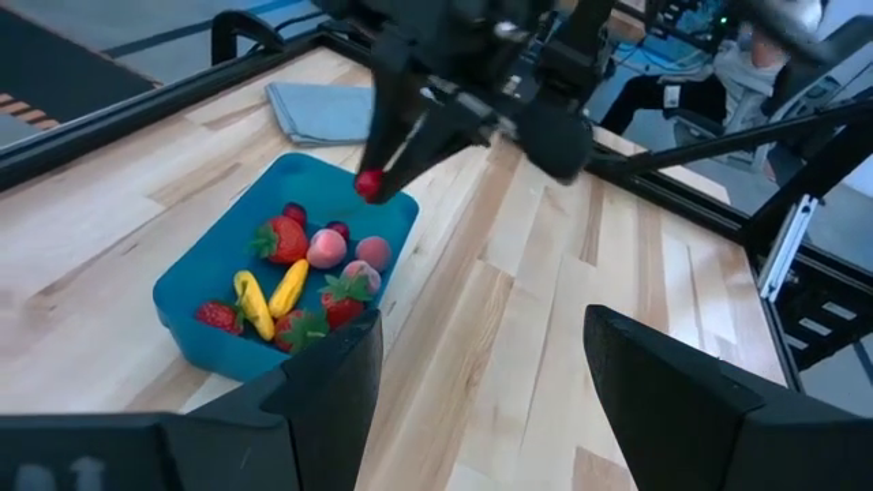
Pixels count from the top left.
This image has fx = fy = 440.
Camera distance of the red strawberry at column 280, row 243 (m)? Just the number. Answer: 0.356
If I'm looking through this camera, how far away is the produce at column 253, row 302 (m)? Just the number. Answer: 0.325
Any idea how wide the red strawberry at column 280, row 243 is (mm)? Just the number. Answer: 43
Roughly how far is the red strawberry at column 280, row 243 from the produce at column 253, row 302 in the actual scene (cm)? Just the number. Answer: 5.4
